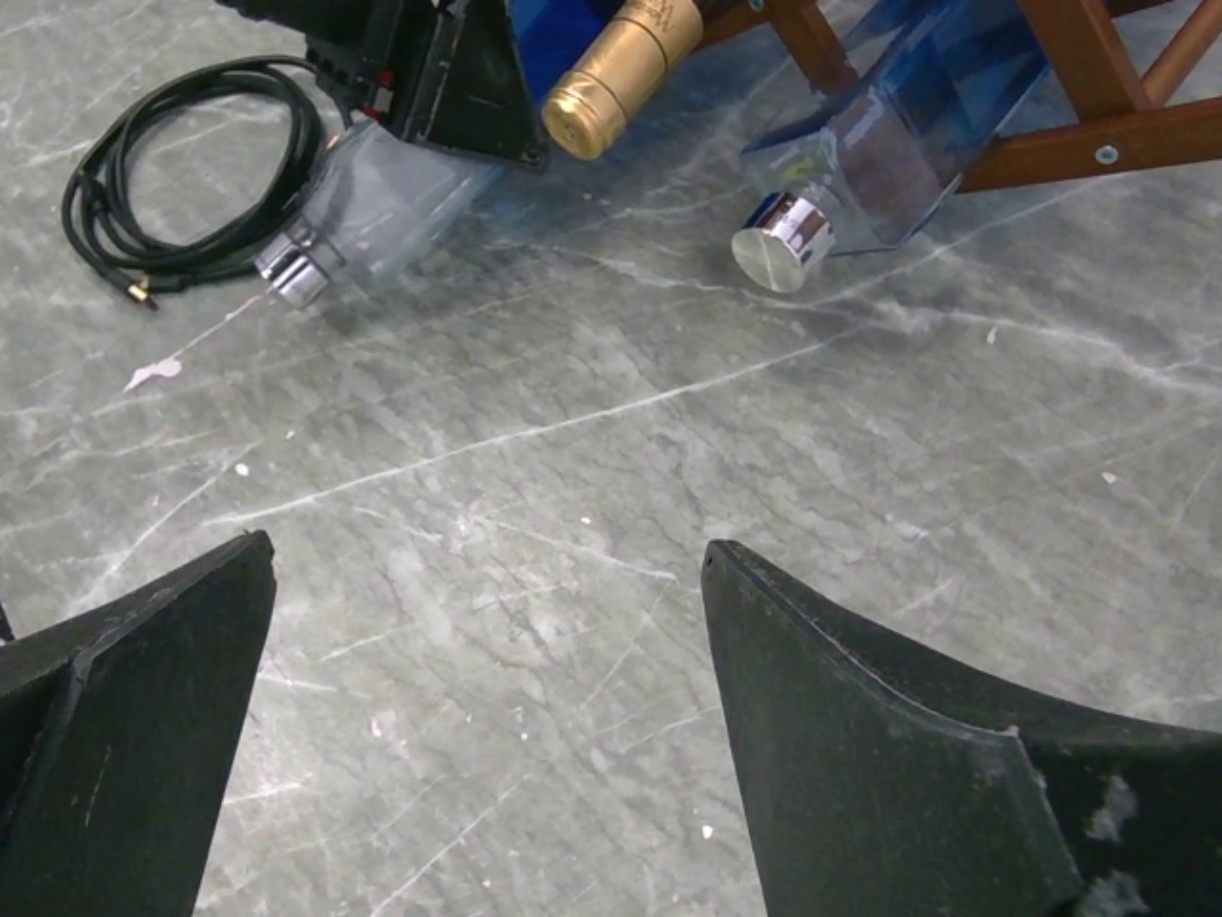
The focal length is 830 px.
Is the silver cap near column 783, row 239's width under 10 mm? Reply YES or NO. NO
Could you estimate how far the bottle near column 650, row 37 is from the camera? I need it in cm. 29.6
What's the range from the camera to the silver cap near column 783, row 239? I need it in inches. 12.3
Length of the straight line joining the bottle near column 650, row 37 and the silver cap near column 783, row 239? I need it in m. 0.088
